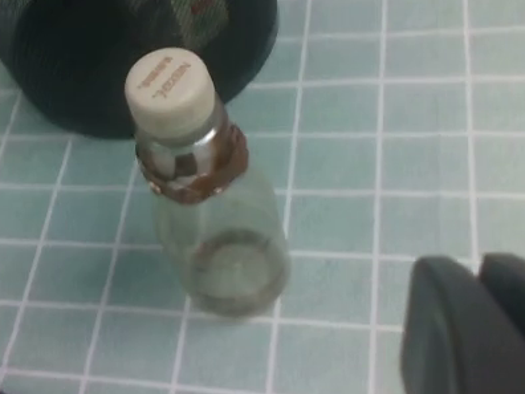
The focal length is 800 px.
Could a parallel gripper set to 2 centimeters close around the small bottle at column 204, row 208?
No.
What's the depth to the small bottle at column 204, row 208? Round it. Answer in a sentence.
Seen from the camera, the small bottle at column 204, row 208 lies at a depth of 33 centimeters.
